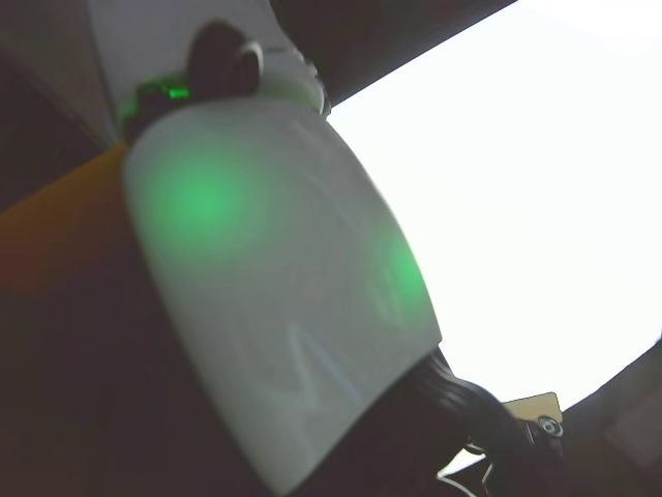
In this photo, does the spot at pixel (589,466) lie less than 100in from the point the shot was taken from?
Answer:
Yes.
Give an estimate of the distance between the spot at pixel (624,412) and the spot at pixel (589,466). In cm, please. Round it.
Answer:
29
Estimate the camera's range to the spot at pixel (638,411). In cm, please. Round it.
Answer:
147
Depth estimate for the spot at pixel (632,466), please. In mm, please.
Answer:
1403
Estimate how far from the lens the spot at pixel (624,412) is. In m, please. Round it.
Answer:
1.50
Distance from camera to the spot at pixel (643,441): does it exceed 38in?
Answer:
Yes.
